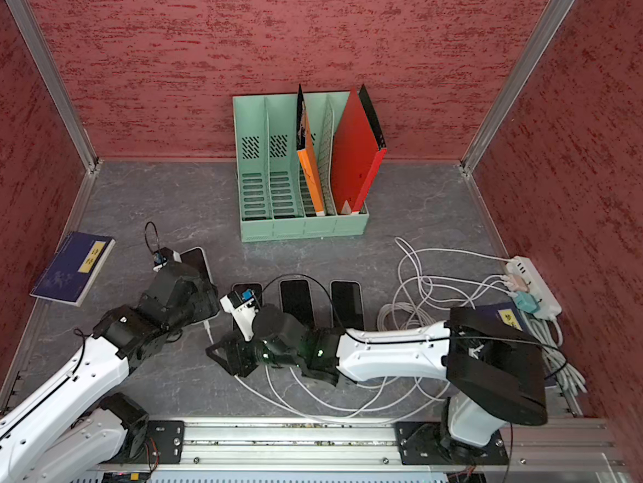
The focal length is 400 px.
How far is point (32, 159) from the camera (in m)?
0.97
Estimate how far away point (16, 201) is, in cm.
89.8
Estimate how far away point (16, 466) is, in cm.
41.8
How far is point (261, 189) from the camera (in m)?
1.16
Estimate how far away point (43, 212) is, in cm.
102.5
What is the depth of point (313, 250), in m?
1.04
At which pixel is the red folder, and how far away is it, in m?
(356, 170), 0.914 m
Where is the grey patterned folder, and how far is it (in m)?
(328, 118), 1.049 m
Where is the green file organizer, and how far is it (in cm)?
(276, 203), 112.8 cm
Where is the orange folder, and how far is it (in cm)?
(304, 148), 82.9 cm
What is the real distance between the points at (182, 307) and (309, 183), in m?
0.42
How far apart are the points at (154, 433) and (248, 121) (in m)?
0.74
